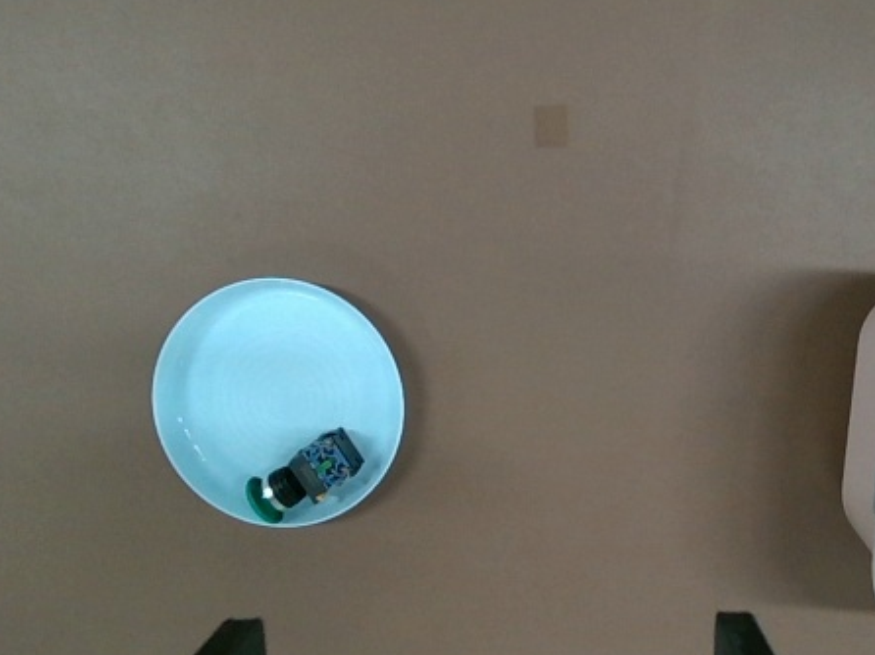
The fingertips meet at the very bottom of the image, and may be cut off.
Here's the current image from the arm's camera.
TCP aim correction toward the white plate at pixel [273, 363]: 19.0cm left, then 1.2cm up
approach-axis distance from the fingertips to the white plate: 40.0cm
